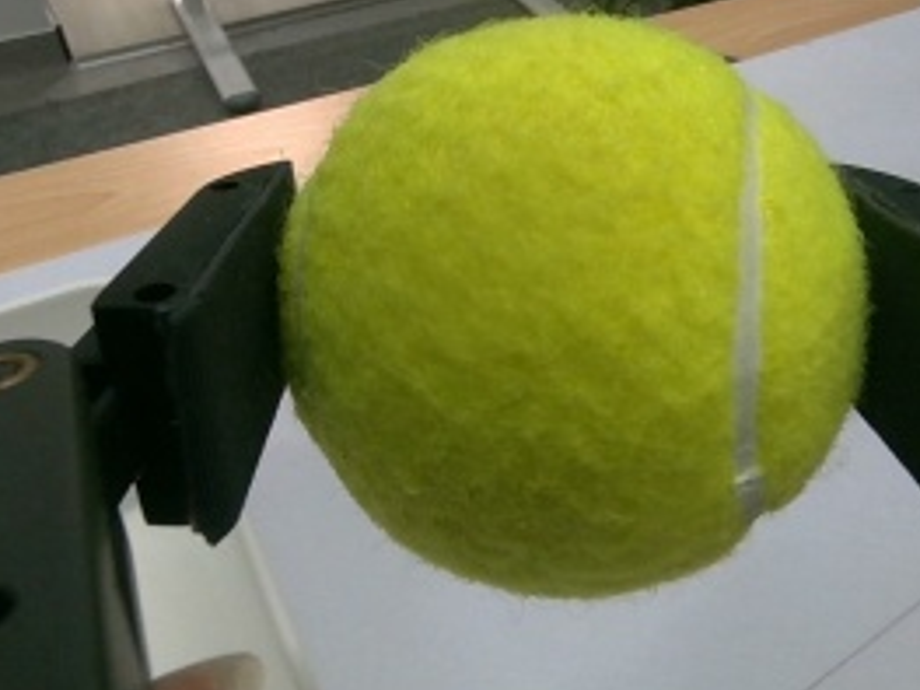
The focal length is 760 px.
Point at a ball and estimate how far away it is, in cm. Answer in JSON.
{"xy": [571, 295], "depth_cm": 7.0}
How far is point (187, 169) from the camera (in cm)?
42.2
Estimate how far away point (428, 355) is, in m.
0.07
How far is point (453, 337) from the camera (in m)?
0.07
